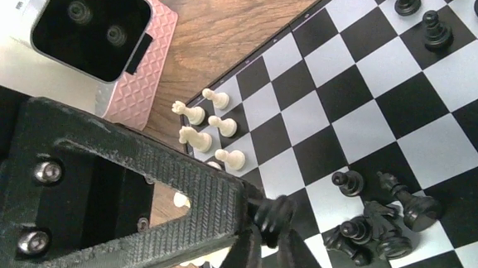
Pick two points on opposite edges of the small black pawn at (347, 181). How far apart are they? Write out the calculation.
Physical size ≈ 1.5 cm
Opposite edges: (347, 170), (347, 195)
Apparent size = 195 − 170 = 25 px
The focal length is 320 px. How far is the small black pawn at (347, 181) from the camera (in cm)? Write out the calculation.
Distance from the camera = focal length × physical size ÷ apparent size = 320 × 1.5 ÷ 25 = 19.2 cm
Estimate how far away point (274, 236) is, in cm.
9.0
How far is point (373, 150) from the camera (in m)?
0.20
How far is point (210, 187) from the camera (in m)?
0.09
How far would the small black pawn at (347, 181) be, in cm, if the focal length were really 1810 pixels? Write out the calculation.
Distance from the camera = focal length × physical size ÷ apparent size = 1810 × 1.5 ÷ 25 = 108.6 cm
